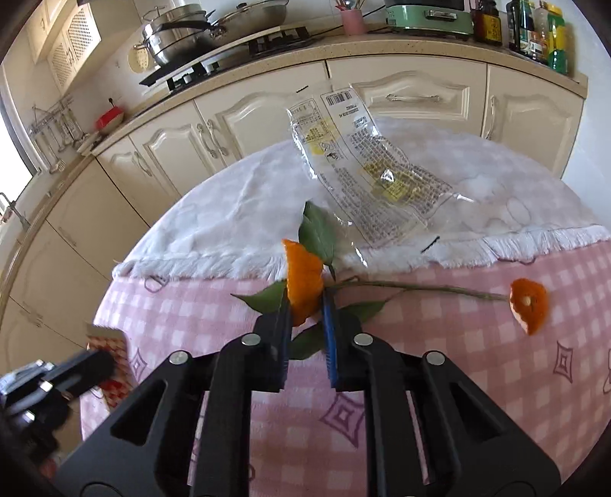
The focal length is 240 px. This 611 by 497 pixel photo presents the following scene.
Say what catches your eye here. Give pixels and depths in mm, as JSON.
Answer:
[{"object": "orange peel", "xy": [304, 283], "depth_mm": 106}, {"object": "white towel", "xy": [214, 229], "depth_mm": 197}]

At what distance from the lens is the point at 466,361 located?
3.51 inches

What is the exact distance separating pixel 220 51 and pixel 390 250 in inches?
30.37

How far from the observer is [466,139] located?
20.0 cm

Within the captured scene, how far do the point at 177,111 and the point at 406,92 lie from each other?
0.669 meters

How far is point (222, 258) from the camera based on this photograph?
0.172 meters

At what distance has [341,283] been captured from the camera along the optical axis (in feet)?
0.441

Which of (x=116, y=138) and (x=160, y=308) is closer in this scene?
(x=160, y=308)

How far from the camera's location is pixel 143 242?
222 millimetres

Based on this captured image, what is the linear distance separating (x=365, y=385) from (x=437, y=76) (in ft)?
1.977

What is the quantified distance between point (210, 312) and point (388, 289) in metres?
0.118

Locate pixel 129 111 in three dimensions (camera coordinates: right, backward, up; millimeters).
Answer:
(-1289, -1163, 903)

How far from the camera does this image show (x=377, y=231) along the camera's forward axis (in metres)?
0.153

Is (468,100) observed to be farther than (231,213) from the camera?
Yes

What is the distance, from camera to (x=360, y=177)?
0.186m

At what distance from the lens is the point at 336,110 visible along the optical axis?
0.653 feet

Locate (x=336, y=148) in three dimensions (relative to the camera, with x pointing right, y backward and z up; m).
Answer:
(0.026, -0.200, 0.078)

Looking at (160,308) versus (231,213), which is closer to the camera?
(160,308)
